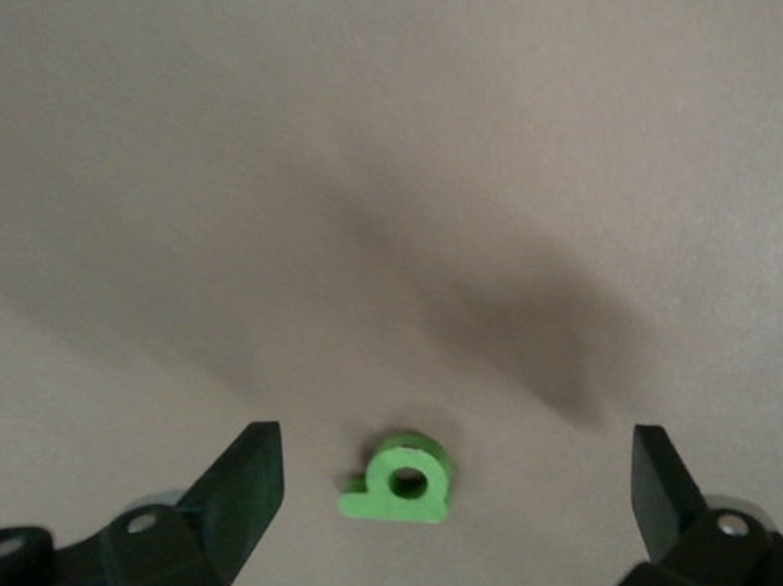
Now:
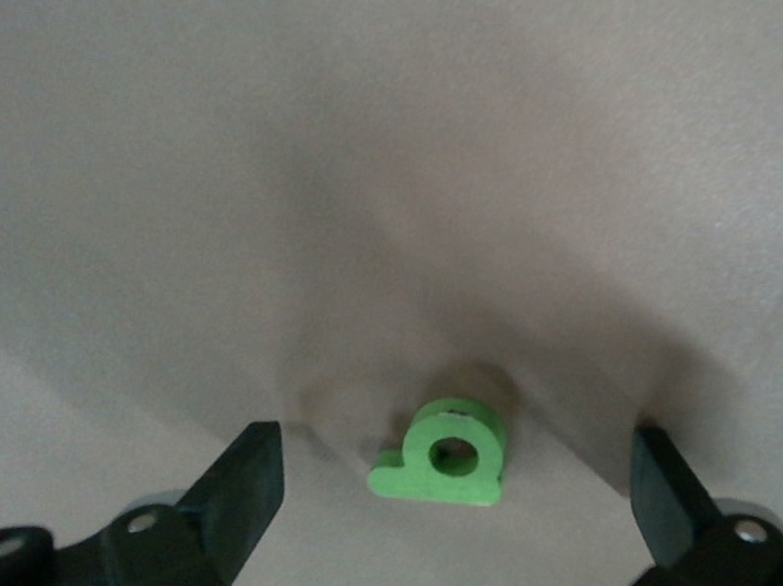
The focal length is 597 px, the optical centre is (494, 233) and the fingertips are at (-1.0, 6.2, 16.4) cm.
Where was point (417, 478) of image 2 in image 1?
[378, 501]
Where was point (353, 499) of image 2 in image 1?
[327, 519]
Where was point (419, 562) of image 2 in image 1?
[382, 572]
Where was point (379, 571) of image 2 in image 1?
[349, 581]
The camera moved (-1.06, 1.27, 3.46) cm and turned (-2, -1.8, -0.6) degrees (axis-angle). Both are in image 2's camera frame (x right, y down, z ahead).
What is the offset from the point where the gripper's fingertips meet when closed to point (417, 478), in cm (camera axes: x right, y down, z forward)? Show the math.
Same point in image 1: (378, 501)
Lens distortion: small
Without the rotation = (378, 501) rotated by (2, 1.8, 0.6) degrees = (396, 474)
Shift in x = 396 - 417 = -21 px
Pixels from centre = 396 - 494 = -98 px
Depth = (focal length * move right - pixels from centre * move ahead) / shift = (597 * (-1.06) - (-98) * 3.46) / (-21) = (-632.82 - (-339.08)) / (-21) = -293.74 / (-21) = 14.0 cm
Right of the camera = (x - centre x) * depth / focal length = (417 - 494) * 14.0 / 597 = -1.8 cm
Down from the camera = (y - centre y) * depth / focal length = (478 - 233) * 14.0 / 597 = 5.7 cm
From the fingertips = (right, down, depth) - fingertips = (-1.8, 5.7, 14.0) - (-1.0, 6.2, 16.4) = (-0.8, -0.5, -2.4) cm
Between the fingers? yes
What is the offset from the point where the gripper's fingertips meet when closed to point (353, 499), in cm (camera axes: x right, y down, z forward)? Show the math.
Same point in image 1: (327, 519)
Lens distortion: small
Without the rotation = (327, 519) rotated by (2, 1.8, 0.6) degrees = (347, 490)
Shift in y = 490 - 499 = -9 px, too small to triangulate
Estimated depth ≈ 15.2 cm
Right of the camera = (x - centre x) * depth / focal length = (353 - 494) * 15.2 / 597 = -3.6 cm
Down from the camera = (y - centre y) * depth / focal length = (499 - 233) * 15.2 / 597 = 6.8 cm
From the fingertips = (right, down, depth) - fingertips = (-3.6, 6.8, 15.2) - (-1.0, 6.2, 16.4) = (-2.6, 0.6, -1.2) cm
Between the fingers? maybe
